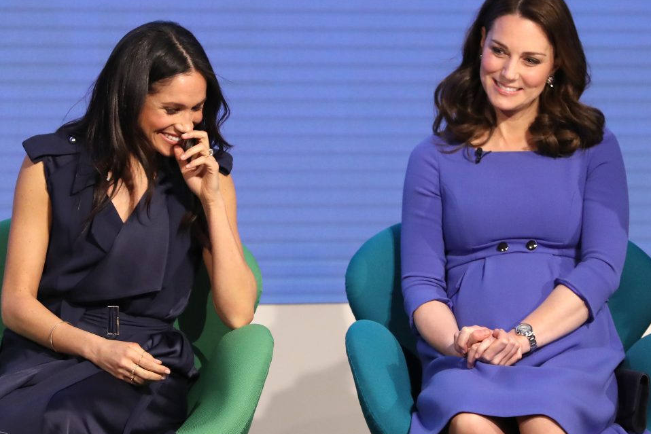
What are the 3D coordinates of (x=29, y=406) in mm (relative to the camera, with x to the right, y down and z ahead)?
(-708, 454, 5521)

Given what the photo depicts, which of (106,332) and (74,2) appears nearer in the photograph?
(106,332)

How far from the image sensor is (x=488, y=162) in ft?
21.1

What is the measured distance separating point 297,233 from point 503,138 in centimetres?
178

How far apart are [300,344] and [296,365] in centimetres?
8

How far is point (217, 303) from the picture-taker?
6.40m

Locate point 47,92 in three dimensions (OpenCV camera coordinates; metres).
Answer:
(-0.97, -0.43, 8.05)

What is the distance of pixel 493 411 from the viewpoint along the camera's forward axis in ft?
18.0

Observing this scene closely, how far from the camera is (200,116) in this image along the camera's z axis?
6.28m

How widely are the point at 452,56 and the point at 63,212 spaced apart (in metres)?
2.42

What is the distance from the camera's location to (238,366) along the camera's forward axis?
5944mm

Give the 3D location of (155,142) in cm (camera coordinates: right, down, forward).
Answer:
(-46, -20, 630)

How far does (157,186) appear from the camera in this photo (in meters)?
6.39

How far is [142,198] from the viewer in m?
6.30

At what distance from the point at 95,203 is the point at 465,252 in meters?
1.05

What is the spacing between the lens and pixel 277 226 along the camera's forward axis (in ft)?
26.9

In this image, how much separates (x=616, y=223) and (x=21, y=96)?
8.45 ft

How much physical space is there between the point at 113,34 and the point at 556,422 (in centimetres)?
310

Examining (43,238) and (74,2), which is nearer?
(43,238)

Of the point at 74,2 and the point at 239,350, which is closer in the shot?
the point at 239,350

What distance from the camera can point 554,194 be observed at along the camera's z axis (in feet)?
20.7
